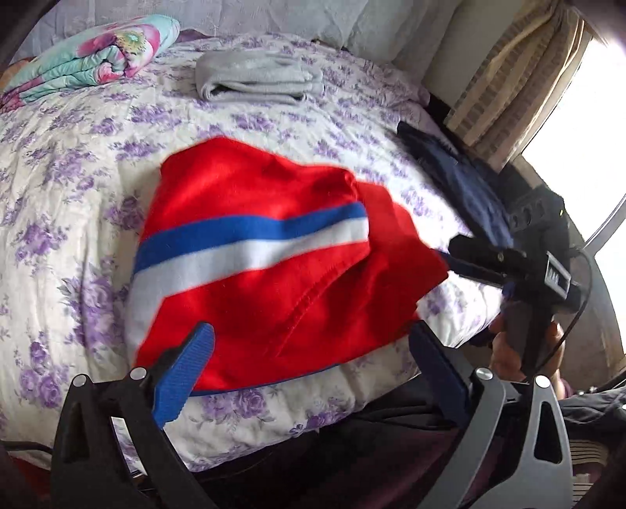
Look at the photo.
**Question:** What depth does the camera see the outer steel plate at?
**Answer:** This image doesn't seem to have an outer steel plate in it.

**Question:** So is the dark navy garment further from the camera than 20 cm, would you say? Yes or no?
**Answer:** yes

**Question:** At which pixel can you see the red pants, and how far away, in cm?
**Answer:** (273, 282), 13.8 cm

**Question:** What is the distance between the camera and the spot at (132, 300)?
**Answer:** approximately 11.1 cm

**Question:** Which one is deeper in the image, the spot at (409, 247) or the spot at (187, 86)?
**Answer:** the spot at (187, 86)

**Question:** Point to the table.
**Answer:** I can't spot any table.

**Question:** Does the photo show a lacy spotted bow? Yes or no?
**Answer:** no

